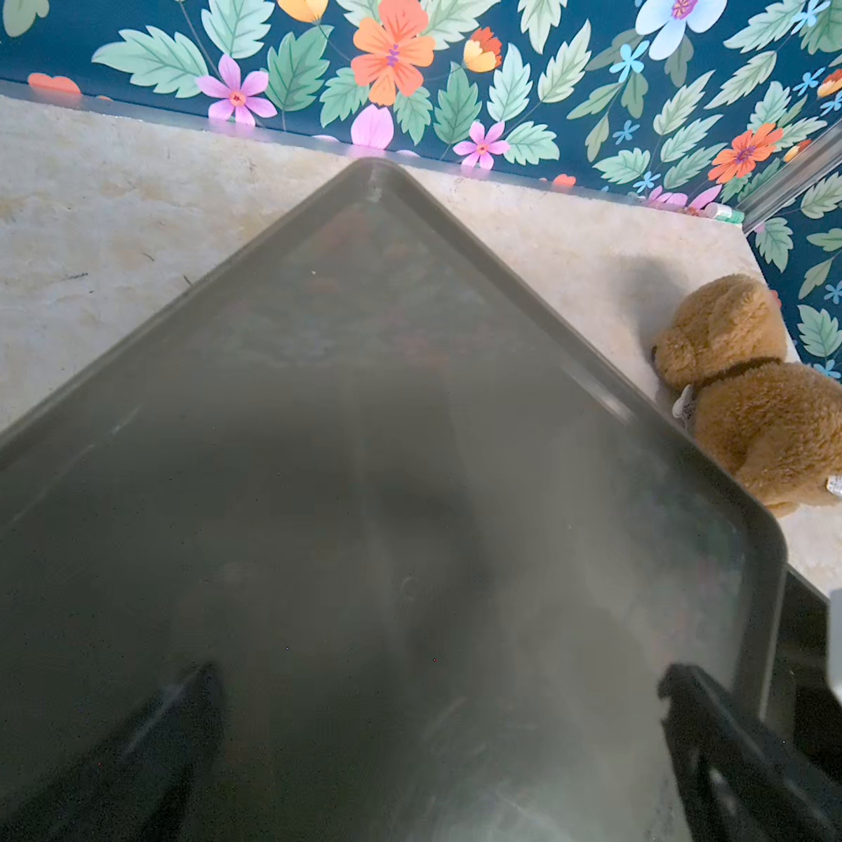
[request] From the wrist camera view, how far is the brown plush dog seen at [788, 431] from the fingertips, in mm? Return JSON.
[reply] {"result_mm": 419}
